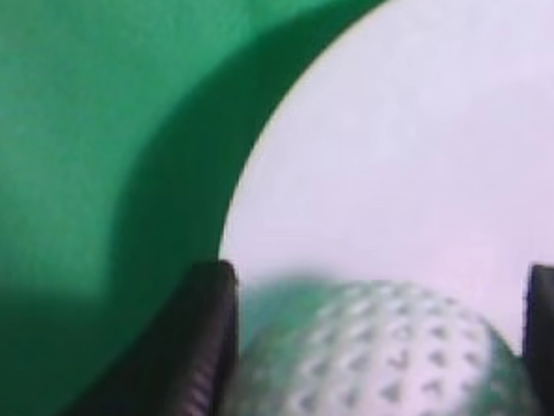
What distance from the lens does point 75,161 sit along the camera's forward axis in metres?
0.18

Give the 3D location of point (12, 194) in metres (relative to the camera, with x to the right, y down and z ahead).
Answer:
(-0.051, -0.003, 0.187)

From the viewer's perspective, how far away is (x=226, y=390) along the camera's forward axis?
104 mm

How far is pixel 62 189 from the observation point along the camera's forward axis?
0.607 ft

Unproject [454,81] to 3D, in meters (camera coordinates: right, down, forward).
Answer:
(0.031, -0.022, 0.158)

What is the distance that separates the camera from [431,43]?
0.511ft

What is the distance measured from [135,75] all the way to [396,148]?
2.09 inches

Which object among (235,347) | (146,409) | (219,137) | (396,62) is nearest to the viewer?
(146,409)

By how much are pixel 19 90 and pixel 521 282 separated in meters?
0.10

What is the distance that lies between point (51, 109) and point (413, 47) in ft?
0.24

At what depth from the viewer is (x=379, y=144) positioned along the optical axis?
0.533 ft

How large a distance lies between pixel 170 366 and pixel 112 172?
0.09 metres

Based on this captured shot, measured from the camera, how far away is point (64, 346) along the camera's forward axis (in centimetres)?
19.1

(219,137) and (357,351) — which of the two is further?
(219,137)

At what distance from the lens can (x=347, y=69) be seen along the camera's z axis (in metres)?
0.16

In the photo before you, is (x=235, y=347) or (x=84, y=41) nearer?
(x=235, y=347)

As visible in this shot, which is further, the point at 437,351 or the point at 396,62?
the point at 396,62

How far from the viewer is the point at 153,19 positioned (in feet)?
0.58

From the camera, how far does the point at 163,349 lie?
0.321 feet

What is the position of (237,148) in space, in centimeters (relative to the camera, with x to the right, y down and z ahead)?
(-0.8, -1.1, 17.8)

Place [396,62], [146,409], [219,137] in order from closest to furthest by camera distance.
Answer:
1. [146,409]
2. [396,62]
3. [219,137]
